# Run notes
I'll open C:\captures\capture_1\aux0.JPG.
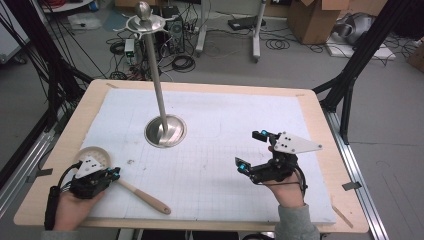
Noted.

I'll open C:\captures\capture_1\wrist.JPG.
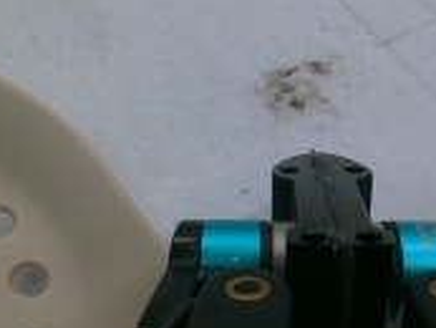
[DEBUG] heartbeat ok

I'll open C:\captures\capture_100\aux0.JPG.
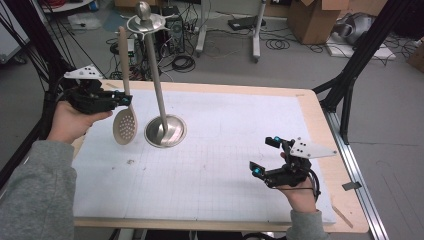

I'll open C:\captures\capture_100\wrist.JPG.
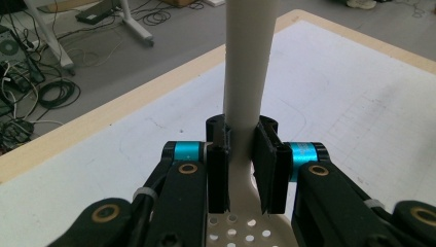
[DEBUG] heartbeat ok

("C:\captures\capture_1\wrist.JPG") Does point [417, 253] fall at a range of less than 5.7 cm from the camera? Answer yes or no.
No
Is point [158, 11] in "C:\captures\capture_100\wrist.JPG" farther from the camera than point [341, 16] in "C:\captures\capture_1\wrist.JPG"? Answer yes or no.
Yes
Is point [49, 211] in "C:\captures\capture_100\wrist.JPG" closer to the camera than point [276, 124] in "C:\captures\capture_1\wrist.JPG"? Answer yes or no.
No
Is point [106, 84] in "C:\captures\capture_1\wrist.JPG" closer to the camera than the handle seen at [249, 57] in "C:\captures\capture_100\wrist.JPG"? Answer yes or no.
No
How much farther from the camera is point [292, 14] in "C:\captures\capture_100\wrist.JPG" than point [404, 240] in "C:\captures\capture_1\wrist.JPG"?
61.5 cm
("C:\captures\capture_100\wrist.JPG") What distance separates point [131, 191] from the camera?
~30.4 cm
